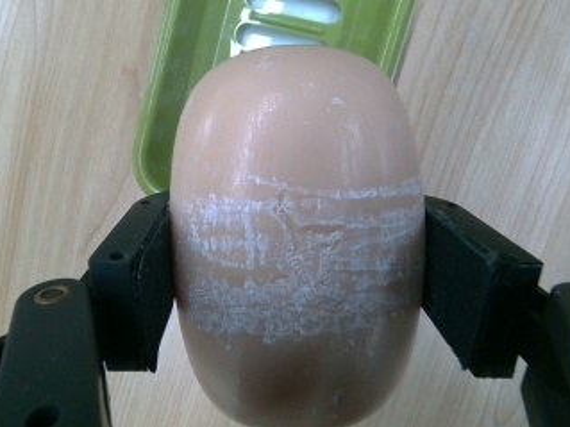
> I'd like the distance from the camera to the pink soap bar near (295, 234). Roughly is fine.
Approximately 3 inches
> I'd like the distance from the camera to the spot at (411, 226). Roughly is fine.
Approximately 3 inches
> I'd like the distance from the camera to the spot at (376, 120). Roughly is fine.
Approximately 3 inches
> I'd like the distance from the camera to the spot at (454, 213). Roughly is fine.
Approximately 3 inches
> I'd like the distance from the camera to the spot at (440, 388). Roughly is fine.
Approximately 8 inches
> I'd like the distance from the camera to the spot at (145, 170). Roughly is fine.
Approximately 6 inches
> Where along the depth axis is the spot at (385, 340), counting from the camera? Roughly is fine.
Approximately 3 inches
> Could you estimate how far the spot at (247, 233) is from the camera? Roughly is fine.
Approximately 3 inches
